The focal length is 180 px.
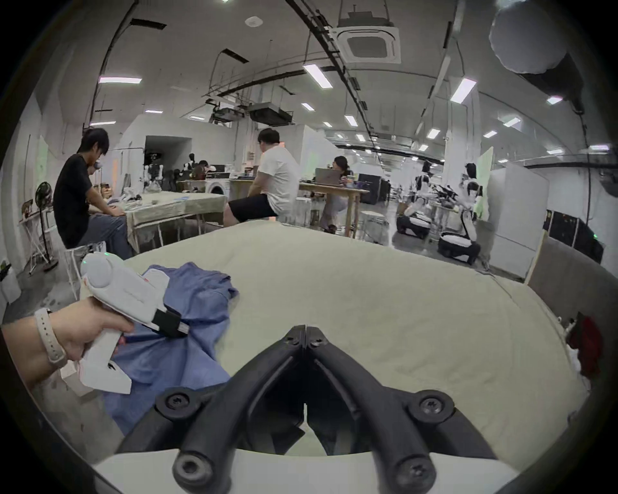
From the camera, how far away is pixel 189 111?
4801mm

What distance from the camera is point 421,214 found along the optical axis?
3.432 metres

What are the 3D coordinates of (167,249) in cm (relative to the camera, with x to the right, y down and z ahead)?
(-63.9, 1.0, 67.1)

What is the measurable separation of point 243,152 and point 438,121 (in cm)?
762.0

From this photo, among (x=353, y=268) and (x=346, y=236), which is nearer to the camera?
(x=353, y=268)

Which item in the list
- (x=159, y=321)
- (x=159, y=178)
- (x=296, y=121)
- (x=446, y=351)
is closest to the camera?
(x=159, y=321)

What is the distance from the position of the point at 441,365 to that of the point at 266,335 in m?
0.387

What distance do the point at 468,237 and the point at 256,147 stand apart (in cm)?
798.6

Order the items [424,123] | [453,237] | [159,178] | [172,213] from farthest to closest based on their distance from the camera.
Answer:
[424,123], [159,178], [453,237], [172,213]

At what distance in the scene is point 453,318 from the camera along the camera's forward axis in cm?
41.4

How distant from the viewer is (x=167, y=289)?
16.00 inches

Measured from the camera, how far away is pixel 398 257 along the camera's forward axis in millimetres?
845

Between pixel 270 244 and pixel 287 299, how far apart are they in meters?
0.420

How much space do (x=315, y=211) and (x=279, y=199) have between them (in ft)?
5.543

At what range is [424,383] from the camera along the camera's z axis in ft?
0.782

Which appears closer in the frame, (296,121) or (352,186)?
(352,186)

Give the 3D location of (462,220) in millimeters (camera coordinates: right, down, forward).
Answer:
(2398, -424, 2195)

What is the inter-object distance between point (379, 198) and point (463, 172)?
3739mm

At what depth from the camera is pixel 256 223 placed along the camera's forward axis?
1196mm

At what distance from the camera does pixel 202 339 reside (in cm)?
28.8

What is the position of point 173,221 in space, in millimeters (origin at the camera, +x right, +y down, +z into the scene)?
(-1545, -297, 1701)

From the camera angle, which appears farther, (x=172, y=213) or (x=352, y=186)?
(x=352, y=186)

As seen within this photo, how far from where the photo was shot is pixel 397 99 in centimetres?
493.8
